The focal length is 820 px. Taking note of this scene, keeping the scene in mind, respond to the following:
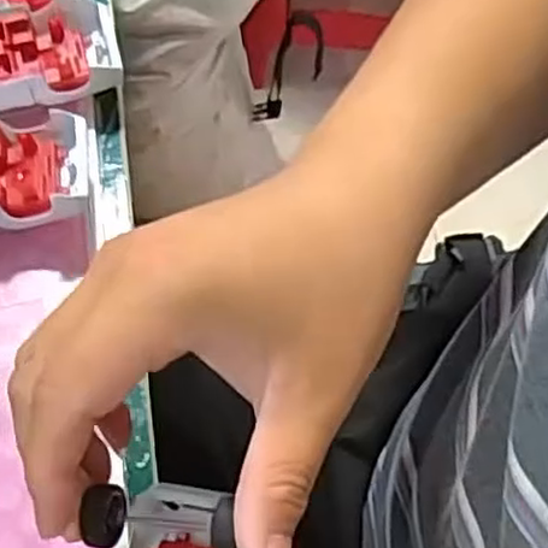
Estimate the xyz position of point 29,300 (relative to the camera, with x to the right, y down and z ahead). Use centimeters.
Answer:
(-11.9, 1.3, 39.3)

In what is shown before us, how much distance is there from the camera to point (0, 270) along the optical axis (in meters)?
0.401

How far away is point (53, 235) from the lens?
16.00 inches

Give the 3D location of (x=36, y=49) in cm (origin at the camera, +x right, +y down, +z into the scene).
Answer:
(-12.8, -11.9, 44.6)

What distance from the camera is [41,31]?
1.491 ft

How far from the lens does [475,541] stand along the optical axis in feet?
1.039

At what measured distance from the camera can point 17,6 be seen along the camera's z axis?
442 millimetres

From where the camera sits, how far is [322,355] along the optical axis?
237 mm

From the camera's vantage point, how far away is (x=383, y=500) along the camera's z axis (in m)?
0.436

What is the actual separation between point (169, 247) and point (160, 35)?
67.6 centimetres

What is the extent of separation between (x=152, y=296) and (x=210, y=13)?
712 mm

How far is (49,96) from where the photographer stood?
0.430m

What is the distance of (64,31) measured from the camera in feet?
1.484

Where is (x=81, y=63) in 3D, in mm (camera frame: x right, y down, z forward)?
(-104, -112, 446)
